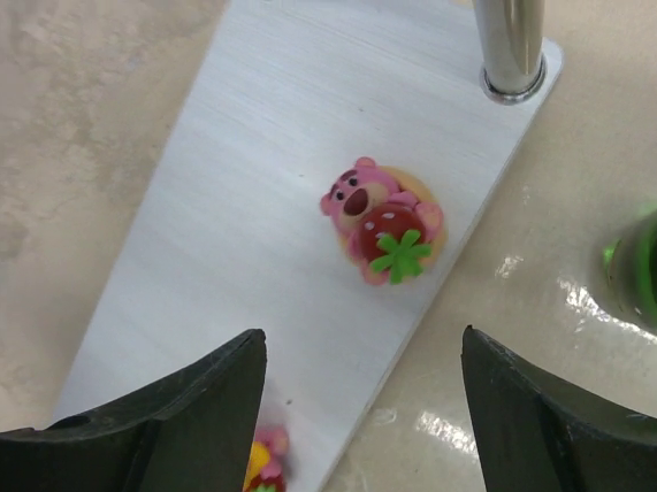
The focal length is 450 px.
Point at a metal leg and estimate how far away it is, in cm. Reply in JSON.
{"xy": [511, 23], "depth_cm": 16.8}
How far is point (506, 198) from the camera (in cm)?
28.4
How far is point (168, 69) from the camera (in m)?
0.371
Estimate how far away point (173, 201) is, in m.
0.290
